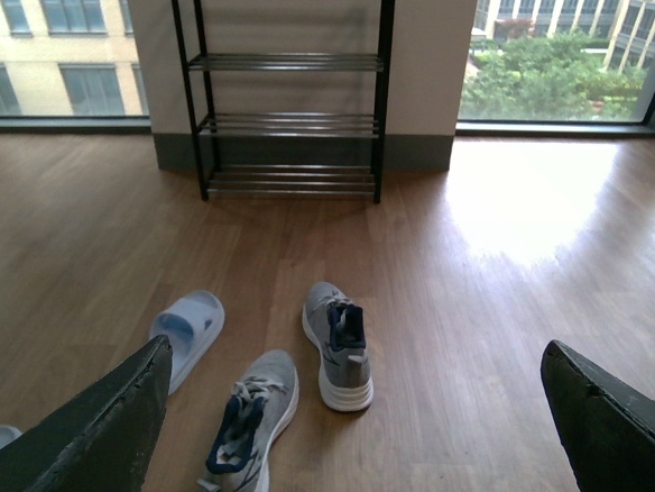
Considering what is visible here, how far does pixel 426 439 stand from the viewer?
2.114 ft

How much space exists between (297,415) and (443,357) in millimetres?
274

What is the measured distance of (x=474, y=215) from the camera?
1226 mm

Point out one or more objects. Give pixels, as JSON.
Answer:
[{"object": "rack", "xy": [287, 123]}, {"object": "sneakers", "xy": [249, 425]}]

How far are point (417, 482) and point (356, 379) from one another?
15.8 centimetres

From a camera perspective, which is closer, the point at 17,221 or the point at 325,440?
the point at 325,440

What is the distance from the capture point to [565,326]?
847 mm

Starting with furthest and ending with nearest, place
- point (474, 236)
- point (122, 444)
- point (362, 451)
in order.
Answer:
1. point (474, 236)
2. point (362, 451)
3. point (122, 444)

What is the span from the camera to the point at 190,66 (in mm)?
1219

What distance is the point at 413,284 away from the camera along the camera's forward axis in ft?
3.13

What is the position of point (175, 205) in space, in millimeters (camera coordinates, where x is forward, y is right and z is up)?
(1254, -428, 116)

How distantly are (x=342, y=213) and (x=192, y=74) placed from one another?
2.080ft

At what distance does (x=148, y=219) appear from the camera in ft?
3.87

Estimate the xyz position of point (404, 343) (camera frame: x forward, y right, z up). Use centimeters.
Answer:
(80.5, 13.8, -17.5)

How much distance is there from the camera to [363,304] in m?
0.89

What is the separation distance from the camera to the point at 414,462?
0.62 metres

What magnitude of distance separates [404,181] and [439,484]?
38.52 inches

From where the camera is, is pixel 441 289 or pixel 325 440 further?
pixel 441 289
